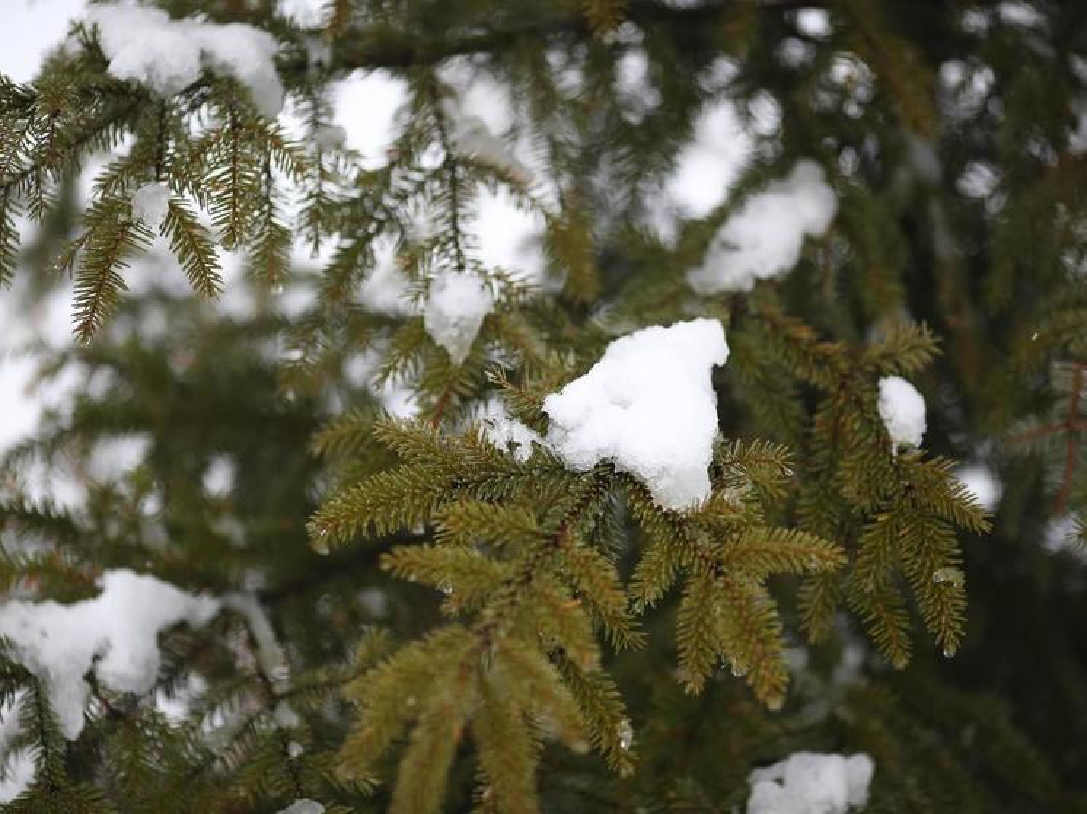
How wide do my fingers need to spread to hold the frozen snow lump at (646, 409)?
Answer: About 80 mm across.
